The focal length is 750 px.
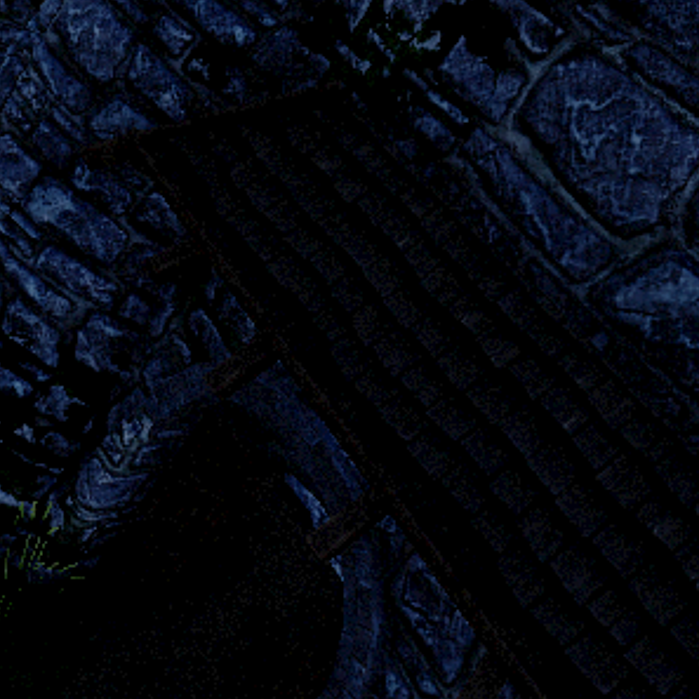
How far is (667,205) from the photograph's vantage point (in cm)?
448

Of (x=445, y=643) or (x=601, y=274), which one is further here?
(x=445, y=643)

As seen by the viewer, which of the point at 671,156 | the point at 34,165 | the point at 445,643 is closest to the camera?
the point at 671,156

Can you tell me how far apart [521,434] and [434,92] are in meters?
2.58

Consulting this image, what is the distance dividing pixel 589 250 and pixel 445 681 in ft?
10.4

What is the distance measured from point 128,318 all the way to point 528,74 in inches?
177

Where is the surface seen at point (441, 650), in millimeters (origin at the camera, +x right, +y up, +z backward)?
(639, -2086, -5559)

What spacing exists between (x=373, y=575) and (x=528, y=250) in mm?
2669

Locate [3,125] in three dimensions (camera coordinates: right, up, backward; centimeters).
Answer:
(-337, 221, -710)

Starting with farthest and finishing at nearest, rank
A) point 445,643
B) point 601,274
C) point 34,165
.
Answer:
point 34,165, point 445,643, point 601,274

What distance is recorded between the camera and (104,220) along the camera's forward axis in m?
6.99

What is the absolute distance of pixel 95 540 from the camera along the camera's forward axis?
27.6 feet

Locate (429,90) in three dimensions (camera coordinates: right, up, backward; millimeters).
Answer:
(587, 1948, -5441)

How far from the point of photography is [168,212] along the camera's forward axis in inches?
273

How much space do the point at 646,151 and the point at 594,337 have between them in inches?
46.9

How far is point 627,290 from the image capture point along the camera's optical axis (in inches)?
183

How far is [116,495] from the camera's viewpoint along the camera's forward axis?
791cm

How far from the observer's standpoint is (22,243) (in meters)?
7.16

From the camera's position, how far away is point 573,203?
4829mm

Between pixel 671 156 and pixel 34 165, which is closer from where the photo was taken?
pixel 671 156

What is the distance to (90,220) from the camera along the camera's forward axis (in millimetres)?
6986

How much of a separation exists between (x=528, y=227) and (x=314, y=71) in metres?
2.38
